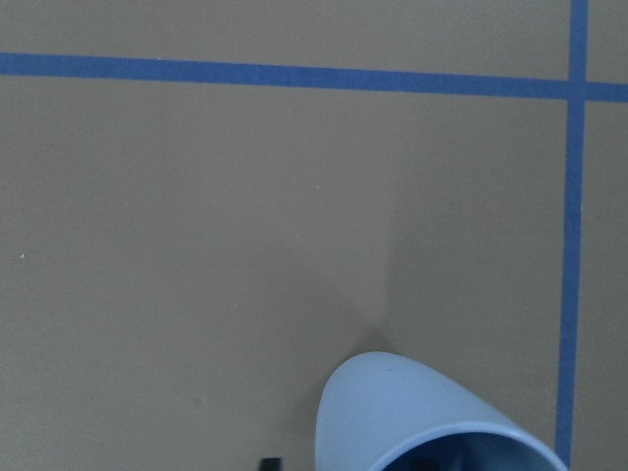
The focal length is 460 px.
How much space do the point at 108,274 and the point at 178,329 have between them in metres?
0.042

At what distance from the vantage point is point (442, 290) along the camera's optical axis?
23.9 cm

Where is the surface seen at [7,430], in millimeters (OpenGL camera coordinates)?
(-147, -92, -217)

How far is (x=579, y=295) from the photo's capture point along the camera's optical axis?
0.814 feet

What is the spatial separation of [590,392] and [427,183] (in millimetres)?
149

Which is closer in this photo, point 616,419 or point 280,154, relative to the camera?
point 280,154

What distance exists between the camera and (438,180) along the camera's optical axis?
9.27 inches

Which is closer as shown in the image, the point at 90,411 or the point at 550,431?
the point at 90,411

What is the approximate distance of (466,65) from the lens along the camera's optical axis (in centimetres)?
23.4

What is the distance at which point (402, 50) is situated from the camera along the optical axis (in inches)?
9.05

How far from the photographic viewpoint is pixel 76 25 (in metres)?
0.211

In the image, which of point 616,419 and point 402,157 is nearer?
point 402,157

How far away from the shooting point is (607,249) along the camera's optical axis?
249 millimetres

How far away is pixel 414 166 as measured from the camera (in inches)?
9.20

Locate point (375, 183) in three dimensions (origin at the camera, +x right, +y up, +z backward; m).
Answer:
(0.031, 0.028, -0.232)

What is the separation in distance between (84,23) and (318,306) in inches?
6.87

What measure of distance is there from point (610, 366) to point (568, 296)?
0.048 m

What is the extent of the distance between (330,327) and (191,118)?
12.4cm

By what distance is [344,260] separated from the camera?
0.761ft

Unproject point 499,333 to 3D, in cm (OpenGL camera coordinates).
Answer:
(9.9, -5.1, -24.4)

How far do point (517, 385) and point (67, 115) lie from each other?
0.872 ft
